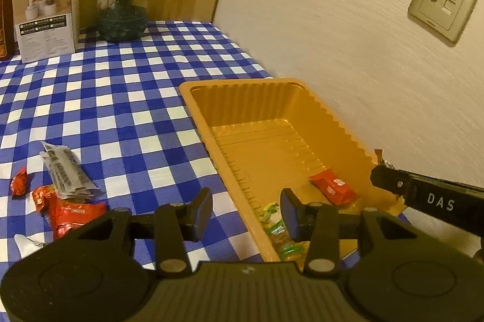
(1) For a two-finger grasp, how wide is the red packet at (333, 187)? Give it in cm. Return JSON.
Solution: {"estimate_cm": 3.1}
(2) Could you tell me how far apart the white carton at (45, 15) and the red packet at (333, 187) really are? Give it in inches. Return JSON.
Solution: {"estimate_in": 23.1}
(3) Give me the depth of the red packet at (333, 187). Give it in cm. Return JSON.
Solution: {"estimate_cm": 30.7}
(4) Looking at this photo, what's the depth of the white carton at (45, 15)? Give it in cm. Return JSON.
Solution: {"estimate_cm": 33.9}
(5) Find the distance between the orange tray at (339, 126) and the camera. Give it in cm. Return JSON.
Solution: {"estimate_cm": 35.6}
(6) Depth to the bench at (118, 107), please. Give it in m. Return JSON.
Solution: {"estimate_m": 0.355}
